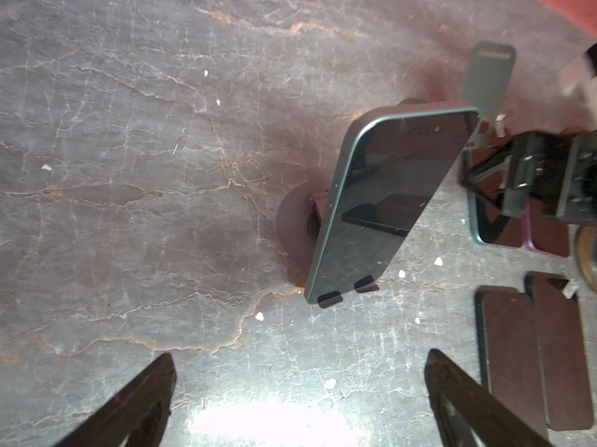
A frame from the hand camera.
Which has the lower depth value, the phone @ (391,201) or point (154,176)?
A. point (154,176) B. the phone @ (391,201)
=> B
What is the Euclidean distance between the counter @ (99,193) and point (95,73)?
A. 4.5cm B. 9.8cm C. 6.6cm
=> B
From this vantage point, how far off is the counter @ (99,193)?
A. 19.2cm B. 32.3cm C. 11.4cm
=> A
